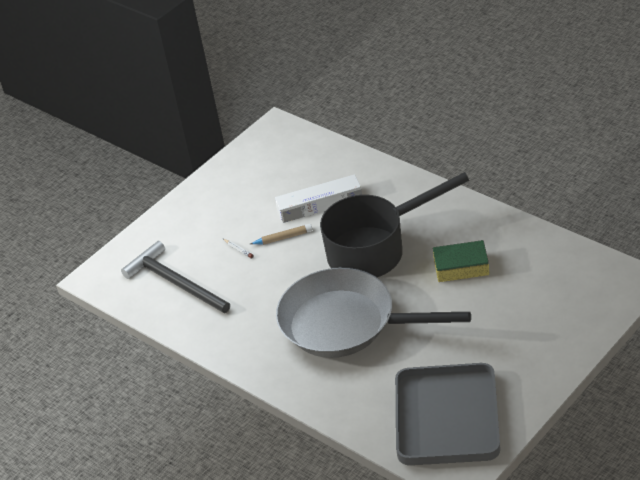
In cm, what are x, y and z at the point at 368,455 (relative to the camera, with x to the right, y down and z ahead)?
(9.2, 40.7, 292.2)

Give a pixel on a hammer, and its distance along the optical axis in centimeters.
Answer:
(172, 276), 332.6 centimeters

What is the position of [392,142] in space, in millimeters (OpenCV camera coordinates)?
(218, -293, 4652)

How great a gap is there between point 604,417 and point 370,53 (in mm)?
1699

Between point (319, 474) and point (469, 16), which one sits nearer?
point (319, 474)

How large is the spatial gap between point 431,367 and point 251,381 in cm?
36.4

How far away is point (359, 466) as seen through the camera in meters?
3.750

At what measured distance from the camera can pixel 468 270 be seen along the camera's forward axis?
10.572 ft

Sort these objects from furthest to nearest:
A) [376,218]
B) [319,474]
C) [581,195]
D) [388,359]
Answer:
[581,195] → [319,474] → [376,218] → [388,359]

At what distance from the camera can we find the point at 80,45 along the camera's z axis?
458.2 cm

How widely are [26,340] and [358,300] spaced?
1339mm

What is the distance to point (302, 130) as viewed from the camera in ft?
12.079

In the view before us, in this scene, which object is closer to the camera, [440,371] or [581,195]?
[440,371]

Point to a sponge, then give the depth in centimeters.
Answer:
(461,261), 322.3 centimeters

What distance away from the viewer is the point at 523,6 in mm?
5087

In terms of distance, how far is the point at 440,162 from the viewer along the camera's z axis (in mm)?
4555

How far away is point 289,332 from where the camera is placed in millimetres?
3168

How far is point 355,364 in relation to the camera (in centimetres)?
309.9

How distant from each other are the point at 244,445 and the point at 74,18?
56.54 inches
